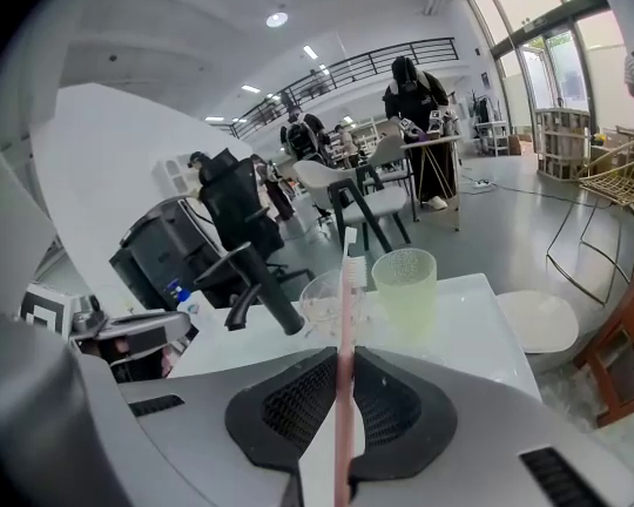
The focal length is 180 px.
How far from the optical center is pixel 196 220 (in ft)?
4.52

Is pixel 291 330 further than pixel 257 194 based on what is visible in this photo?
No

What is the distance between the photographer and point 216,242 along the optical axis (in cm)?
150.5

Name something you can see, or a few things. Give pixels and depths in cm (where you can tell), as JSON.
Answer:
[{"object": "green cup", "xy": [403, 293], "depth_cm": 16.8}, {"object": "clear cup", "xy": [321, 306]}, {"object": "pink toothbrush", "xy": [344, 352]}]

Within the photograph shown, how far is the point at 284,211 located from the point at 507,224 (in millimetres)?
3559

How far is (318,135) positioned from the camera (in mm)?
1789

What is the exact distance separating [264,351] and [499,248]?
126.6 centimetres

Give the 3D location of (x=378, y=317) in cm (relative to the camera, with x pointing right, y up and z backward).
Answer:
(9.4, -10.0, -25.3)

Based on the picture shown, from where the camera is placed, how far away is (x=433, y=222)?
127.9cm

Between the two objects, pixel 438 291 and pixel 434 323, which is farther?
pixel 438 291

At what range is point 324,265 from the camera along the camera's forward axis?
1453mm

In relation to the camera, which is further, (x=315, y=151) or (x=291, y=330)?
(x=315, y=151)

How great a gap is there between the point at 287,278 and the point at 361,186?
2.745 feet

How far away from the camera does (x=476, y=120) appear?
106.90 inches

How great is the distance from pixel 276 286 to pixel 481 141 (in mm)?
5300

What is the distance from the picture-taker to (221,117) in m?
4.30

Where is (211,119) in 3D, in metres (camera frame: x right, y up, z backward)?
(-3.035, 3.726, -4.082)

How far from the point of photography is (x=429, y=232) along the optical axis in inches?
46.94
